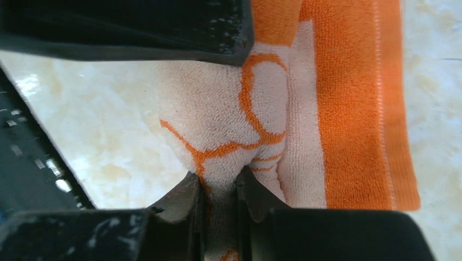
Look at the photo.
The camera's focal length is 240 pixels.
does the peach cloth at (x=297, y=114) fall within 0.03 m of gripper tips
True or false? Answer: false
